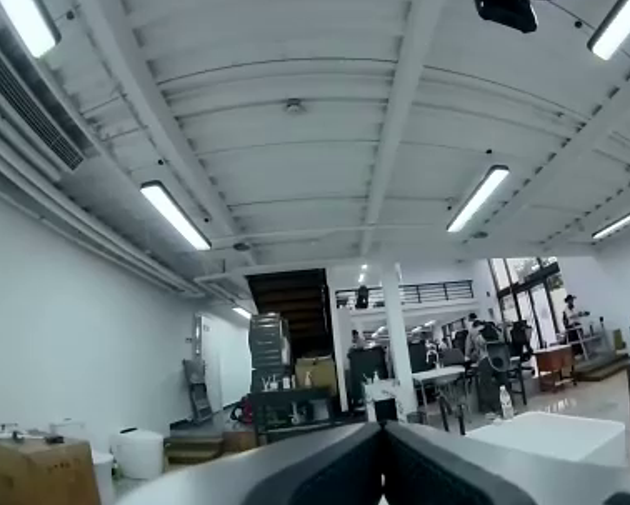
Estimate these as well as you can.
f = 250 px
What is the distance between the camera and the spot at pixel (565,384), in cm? 270.5 centimetres
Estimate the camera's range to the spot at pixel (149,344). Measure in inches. 139.1 inches
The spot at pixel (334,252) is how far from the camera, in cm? 419.7 centimetres
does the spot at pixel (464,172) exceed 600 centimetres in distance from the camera no
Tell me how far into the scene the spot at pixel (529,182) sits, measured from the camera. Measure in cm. 244.4 centimetres
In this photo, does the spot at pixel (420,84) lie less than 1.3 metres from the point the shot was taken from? no
